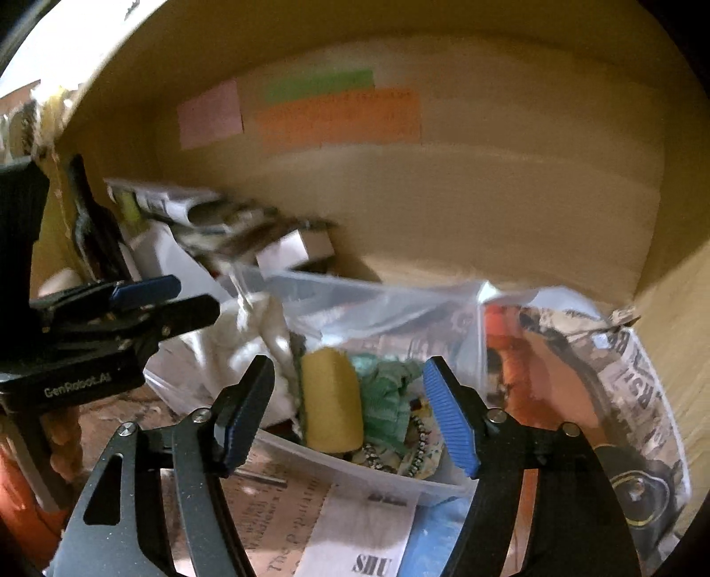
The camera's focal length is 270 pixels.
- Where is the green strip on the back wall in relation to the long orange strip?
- The green strip is directly above the orange strip.
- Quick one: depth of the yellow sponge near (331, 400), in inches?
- Close to 5.9 inches.
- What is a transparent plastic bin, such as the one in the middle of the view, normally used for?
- It is normally used for storing and carrying items.
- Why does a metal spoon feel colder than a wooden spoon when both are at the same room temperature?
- Metal conducts heat away from the hand more quickly than wood does.
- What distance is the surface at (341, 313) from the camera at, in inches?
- 11.8 inches, roughly.
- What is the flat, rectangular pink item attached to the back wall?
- A piece of pink paper.
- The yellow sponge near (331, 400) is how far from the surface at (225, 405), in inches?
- approx 3.3 inches
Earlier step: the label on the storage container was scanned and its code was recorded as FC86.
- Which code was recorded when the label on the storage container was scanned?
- FC86.
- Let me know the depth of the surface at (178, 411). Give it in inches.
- It's about 8.4 inches away.
